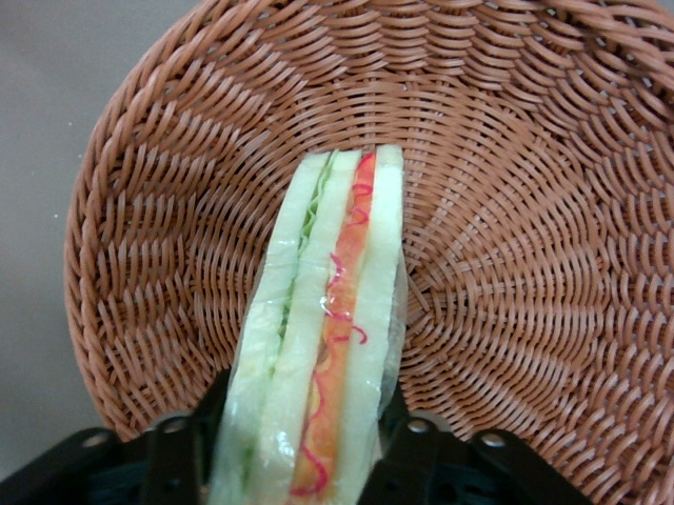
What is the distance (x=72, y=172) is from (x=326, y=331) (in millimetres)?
190

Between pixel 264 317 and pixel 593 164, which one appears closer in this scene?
pixel 264 317

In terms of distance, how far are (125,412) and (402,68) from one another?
0.693 feet

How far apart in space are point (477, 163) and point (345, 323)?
0.110m

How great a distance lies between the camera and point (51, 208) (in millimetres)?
234

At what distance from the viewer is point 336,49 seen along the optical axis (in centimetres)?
17.7

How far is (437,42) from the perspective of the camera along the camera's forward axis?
0.171 metres

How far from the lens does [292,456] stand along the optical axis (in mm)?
115

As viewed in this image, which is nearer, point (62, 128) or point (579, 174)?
point (579, 174)

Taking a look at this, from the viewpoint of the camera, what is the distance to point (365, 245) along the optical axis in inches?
5.87

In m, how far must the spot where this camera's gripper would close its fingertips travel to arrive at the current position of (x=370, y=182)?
0.087

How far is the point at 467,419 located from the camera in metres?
0.222

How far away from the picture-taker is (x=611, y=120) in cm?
16.5

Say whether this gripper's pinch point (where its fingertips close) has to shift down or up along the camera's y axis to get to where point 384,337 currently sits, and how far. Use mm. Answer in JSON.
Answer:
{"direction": "up", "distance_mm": 27}

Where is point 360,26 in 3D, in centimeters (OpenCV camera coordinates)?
(0.9, -9.6, 16.8)

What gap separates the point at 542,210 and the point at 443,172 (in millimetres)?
50

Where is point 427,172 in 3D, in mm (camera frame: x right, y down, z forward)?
(42, -42, 197)

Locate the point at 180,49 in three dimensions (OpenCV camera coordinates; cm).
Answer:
(-6.1, -7.9, 15.4)

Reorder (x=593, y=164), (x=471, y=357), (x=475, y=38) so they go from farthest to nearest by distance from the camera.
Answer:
(x=471, y=357)
(x=593, y=164)
(x=475, y=38)

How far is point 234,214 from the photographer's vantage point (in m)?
0.212

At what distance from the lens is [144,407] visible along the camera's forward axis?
0.203 metres

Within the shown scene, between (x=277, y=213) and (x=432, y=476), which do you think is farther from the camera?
(x=277, y=213)

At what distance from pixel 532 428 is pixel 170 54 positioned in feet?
0.810

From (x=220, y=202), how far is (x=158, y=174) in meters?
0.034

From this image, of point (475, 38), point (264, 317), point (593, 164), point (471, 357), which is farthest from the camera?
point (471, 357)

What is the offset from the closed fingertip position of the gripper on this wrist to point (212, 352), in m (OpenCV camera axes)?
(-0.060, 0.002, 0.068)

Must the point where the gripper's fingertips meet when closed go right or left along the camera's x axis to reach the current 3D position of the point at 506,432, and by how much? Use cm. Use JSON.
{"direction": "right", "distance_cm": 5.6}
